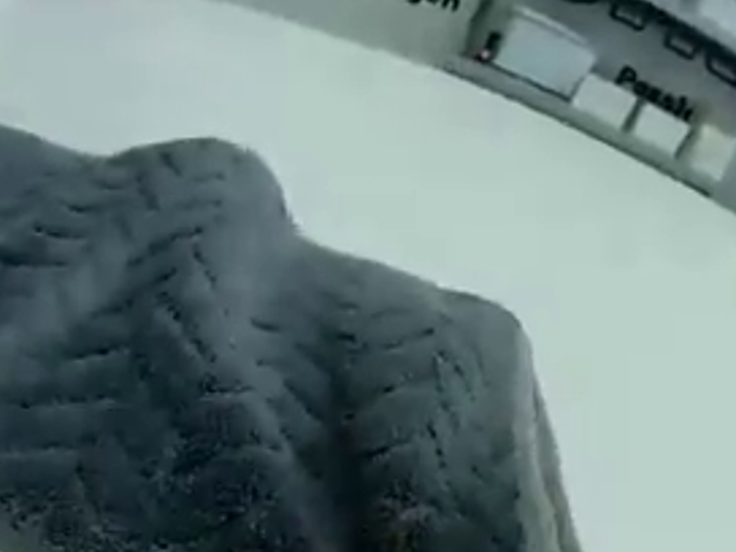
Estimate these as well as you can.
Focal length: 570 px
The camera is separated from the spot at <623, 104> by 213.6 centimeters.
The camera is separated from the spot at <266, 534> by 11.1 centimeters.
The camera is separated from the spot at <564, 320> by 28.8 centimeters.
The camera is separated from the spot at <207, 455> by 12.0 centimeters.
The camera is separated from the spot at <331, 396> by 15.0 centimeters.
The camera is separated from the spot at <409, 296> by 19.8 centimeters.
